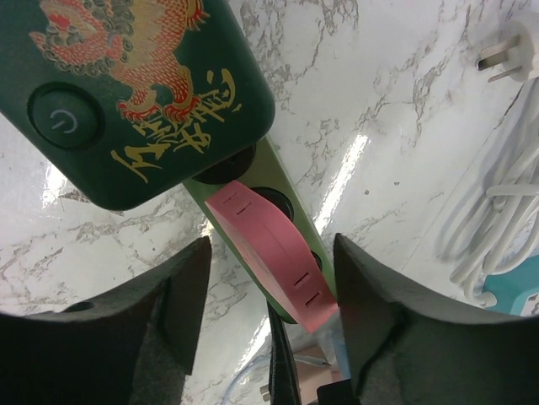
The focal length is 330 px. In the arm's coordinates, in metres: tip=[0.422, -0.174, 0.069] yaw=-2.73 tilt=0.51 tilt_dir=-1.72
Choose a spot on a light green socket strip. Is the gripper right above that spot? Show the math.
Light green socket strip: pixel (266, 172)
Spot straight below the gripper: (270, 245)
Offset right in the image ≈ 0.004 m
Offset up in the image ≈ 0.027 m
Image right, in the arm's axes = (cos(yaw), sin(yaw)) = (cos(-2.73), sin(-2.73)) = (-0.916, -0.400)
Image up, in the arm's axes = (-sin(yaw), cos(yaw)) = (0.400, -0.916)
Move = offset right × image right + offset up × image up = 0.004 × (-0.916, -0.400) + 0.027 × (0.400, -0.916) = (0.007, -0.026) m
Target = tip + move = (0.422, -0.174) + (0.007, -0.026) = (0.429, -0.200) m
Distance to move = √(0.007² + (-0.026)²) = 0.027 m
Lined up (within 0.02 m)? 0.027 ≥ 0.02, so no
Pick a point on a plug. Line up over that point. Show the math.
Plug: pixel (515, 51)
Spot straight below the gripper: (270, 245)
Offset right in the image ≈ 0.152 m
Offset up in the image ≈ 0.078 m
Image right, in the arm's axes = (cos(yaw), sin(yaw)) = (cos(-2.73), sin(-2.73)) = (-0.916, -0.400)
Image up, in the arm's axes = (-sin(yaw), cos(yaw)) = (0.400, -0.916)
Move = offset right × image right + offset up × image up = 0.152 × (-0.916, -0.400) + 0.078 × (0.400, -0.916) = (-0.108, -0.132) m
Target = tip + move = (0.422, -0.174) + (-0.108, -0.132) = (0.314, -0.306) m
Distance to move = √((-0.108)² + (-0.132)²) = 0.171 m
Already lined up (within 0.02 m)? 0.171 ≥ 0.02, so no
